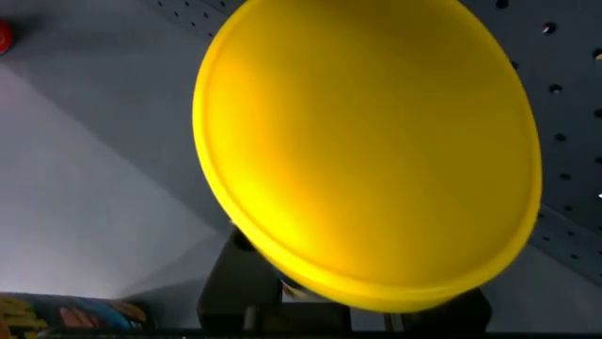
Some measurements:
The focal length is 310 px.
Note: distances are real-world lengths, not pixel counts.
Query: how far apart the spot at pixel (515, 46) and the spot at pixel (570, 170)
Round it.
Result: 10 centimetres
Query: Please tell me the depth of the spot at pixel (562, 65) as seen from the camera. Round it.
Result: It's roughly 17 centimetres from the lens.
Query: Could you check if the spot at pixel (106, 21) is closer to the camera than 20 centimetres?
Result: No.
